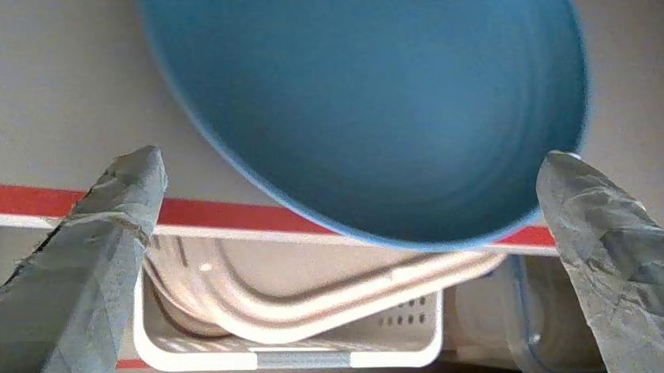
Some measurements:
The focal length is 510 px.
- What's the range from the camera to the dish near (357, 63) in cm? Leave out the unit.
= 21.8
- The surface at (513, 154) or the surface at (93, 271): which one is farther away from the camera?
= surface at (513, 154)
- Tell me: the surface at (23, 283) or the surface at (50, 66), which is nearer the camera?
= surface at (23, 283)
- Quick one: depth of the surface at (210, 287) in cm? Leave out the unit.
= 27.2
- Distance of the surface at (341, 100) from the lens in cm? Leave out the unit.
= 20.9
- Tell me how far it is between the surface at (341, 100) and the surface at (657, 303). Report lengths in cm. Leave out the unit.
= 14.4
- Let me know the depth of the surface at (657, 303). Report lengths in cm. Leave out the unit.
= 8.5
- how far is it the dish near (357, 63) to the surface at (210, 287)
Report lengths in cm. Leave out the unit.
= 14.1
